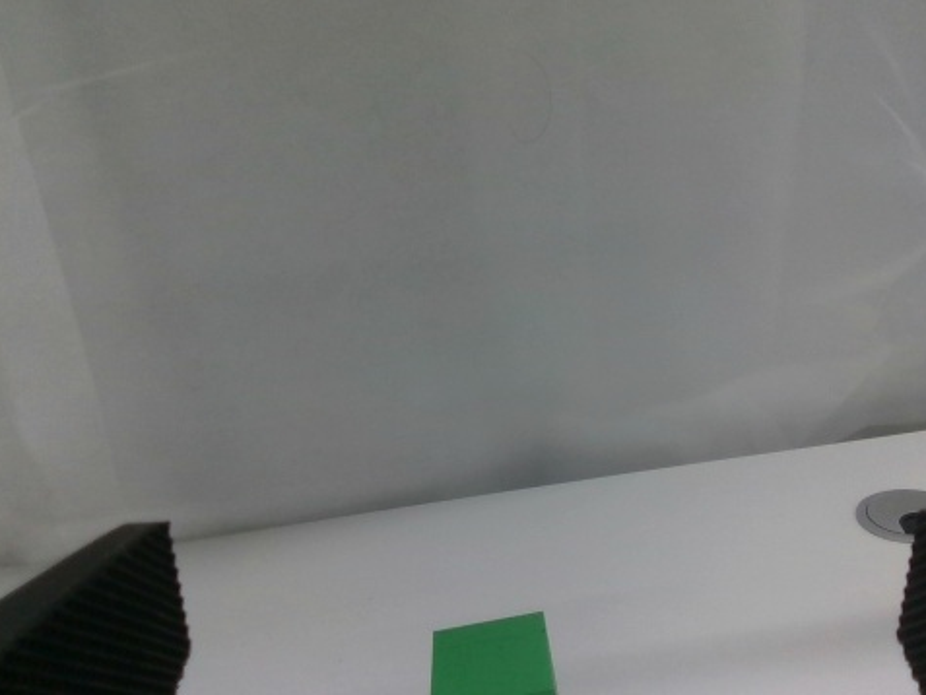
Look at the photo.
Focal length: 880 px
| the green cube from fingertips, gripper axes | 0.016 m to the left, 0.185 m down and 0.213 m forward |
